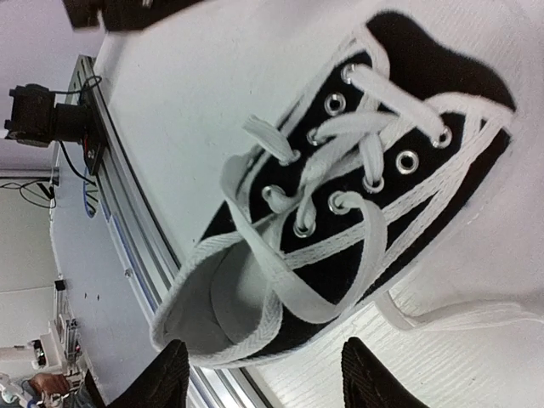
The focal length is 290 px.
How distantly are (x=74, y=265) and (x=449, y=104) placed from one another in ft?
2.161

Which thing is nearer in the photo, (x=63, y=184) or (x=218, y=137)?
(x=218, y=137)

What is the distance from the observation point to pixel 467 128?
8.1 centimetres

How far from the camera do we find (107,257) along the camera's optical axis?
0.372 m

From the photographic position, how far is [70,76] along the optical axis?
489 mm

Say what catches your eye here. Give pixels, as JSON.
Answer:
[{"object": "shoe", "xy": [357, 195]}]

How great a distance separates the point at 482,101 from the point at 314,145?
0.211 feet

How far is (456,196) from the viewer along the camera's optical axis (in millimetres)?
86

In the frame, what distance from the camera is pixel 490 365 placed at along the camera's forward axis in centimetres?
10.4

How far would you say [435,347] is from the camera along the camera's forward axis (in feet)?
0.412

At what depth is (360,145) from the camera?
0.319 feet

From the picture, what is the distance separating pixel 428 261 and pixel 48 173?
2.607 feet

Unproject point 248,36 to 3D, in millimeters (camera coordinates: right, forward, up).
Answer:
(-14, 207, 134)

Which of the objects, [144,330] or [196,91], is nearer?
[196,91]

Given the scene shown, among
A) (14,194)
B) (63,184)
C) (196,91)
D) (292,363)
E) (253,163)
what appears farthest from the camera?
(14,194)

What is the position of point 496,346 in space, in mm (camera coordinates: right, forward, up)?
(116, 104, -71)

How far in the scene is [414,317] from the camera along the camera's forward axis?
0.442 feet

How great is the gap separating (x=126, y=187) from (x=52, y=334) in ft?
2.494
